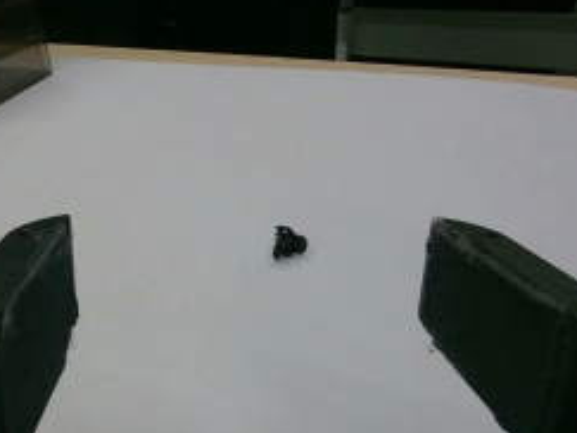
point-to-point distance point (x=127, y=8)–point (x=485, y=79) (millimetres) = 1402
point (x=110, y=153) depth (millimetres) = 322
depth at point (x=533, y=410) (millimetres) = 78
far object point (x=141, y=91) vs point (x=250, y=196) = point (x=141, y=91)
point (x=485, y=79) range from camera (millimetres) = 452
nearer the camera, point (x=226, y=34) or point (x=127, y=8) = point (x=127, y=8)
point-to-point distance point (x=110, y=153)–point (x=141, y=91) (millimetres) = 107
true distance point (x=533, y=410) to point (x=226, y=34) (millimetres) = 2035
